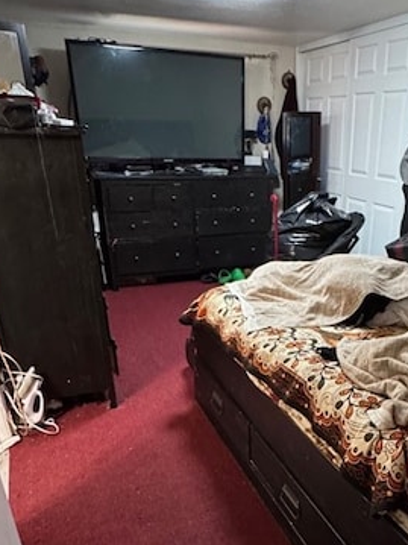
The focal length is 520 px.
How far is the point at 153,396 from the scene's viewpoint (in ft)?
8.49

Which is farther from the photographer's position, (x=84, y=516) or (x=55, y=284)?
(x=55, y=284)

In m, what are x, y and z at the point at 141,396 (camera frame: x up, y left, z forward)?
(-0.64, 0.30, 2.60)

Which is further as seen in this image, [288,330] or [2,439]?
[2,439]

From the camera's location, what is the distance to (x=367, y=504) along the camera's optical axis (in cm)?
109

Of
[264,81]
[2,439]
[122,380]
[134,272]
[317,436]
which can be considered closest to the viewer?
[317,436]

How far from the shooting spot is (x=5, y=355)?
2.37 metres

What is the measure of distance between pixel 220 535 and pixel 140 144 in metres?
3.65

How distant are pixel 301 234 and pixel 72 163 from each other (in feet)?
7.96

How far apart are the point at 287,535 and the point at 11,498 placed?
1.02m

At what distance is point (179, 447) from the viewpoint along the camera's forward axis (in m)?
2.15

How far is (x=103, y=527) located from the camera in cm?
171

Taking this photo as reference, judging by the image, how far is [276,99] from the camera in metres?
5.55

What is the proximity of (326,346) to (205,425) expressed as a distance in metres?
0.93

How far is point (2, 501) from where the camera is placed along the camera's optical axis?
106 centimetres

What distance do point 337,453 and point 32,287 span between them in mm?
1567

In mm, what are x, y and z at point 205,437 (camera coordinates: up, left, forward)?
(-736, -7, 2197)

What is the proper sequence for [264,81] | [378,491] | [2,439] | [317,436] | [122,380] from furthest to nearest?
[264,81] → [122,380] → [2,439] → [317,436] → [378,491]

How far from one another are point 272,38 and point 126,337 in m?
3.24

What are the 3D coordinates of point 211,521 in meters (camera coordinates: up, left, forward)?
(-0.87, -0.02, 1.69)

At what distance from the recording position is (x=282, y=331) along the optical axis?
5.69 ft

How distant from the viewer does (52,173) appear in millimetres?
2299

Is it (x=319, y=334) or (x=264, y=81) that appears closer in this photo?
(x=319, y=334)
